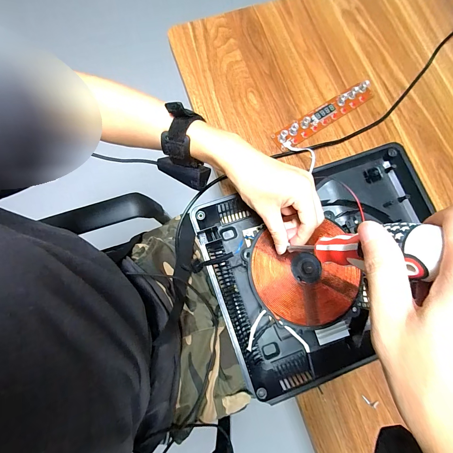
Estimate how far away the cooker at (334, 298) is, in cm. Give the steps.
Edge pixels: (214, 287), (435, 211)
Physical size ~ 34.3 cm
Size in the image = sqrt((435 - 214)**2 + (287 - 211)**2) = 234 px
Focal length ~ 260 px
Depth = focal length * physical size / size in the image = 260 * 34.3 / 234 = 38.1 cm
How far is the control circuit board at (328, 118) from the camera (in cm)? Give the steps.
Edge pixels: (278, 144), (370, 85)
Physical size ~ 19.5 cm
Size in the image = sqrt((370 - 278)**2 + (144 - 85)**2) = 109 px
Depth = focal length * physical size / size in the image = 260 * 19.5 / 109 = 46.5 cm
